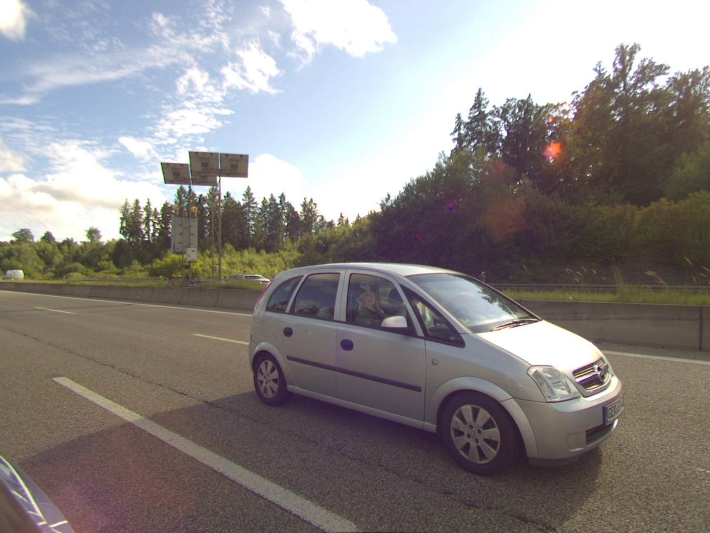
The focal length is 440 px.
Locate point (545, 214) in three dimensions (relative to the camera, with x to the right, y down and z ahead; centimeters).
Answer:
(1474, -392, 3365)

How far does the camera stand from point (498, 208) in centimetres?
3361

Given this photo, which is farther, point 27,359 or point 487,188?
point 487,188

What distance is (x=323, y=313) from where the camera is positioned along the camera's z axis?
5.46 m

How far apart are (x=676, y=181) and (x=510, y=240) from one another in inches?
1164

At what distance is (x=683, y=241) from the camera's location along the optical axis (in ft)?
88.2

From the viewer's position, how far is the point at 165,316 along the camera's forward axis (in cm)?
1625

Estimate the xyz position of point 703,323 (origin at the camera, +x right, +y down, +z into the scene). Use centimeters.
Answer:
(649, 104, 798)

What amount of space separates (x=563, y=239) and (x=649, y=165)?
33835 millimetres

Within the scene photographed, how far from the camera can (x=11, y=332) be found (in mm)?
12609

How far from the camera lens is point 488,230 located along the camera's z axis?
3577cm

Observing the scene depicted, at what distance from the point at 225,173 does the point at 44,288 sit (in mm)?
28423

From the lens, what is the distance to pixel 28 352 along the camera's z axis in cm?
896

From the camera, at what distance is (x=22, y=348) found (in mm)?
9497

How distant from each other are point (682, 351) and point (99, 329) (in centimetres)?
1414

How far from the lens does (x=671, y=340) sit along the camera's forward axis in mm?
8137

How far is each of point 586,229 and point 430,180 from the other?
43.8 ft

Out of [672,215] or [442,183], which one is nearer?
[672,215]

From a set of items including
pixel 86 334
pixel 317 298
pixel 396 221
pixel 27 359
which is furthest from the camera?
pixel 396 221

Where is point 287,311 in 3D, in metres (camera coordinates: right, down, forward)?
(-0.75, 0.48, 5.01)

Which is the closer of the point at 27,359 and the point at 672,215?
the point at 27,359

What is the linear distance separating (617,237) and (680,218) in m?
4.00

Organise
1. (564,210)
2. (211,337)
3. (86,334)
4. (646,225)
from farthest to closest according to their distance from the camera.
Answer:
(564,210)
(646,225)
(86,334)
(211,337)
